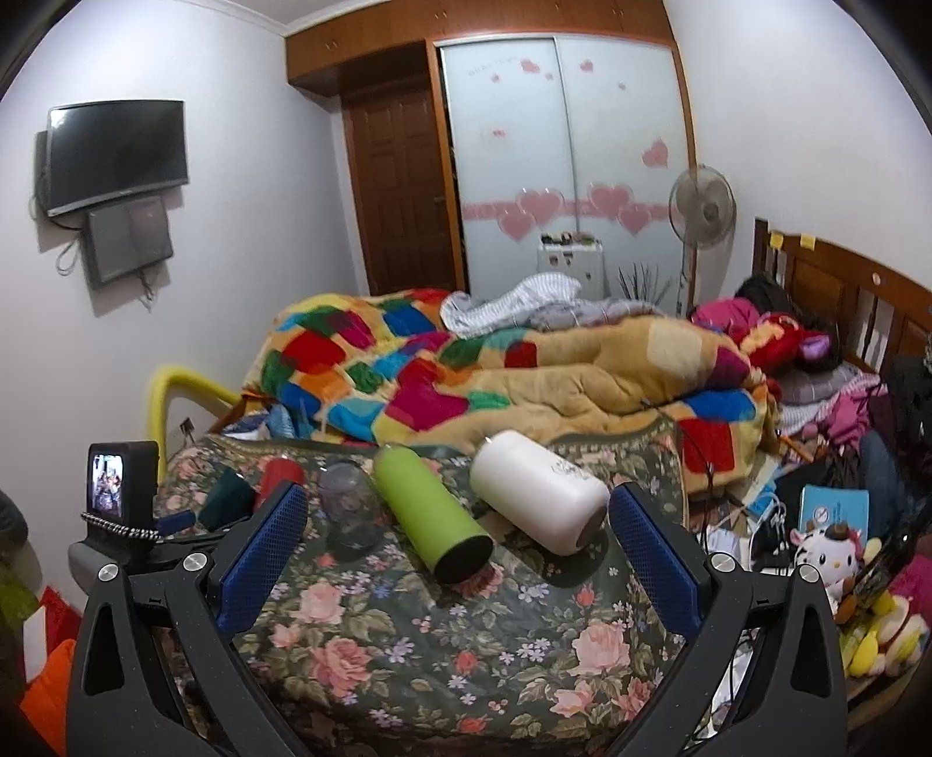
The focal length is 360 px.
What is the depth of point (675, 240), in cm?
183.5
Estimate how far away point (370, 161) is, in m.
2.513
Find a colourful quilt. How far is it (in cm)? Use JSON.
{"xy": [370, 369], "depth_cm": 96.2}
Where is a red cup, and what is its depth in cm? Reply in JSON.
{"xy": [279, 469], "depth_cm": 43.1}
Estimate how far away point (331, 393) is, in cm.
81.4
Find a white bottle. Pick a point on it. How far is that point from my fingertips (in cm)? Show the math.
Where the fingertips would meet: at (457, 484), depth ≈ 12.9 cm
White bottle: at (558, 503), depth ≈ 30.3 cm
Ahead = object depth - fingertip depth = 30.3 - 12.9 = 17.4 cm
Right of the fingertips ≈ 9.3 cm
Down from the fingertips ≈ 7.0 cm
Distance = √(ahead² + right² + down²) = √(17.4² + 9.3² + 7.0²) = 20.9 cm
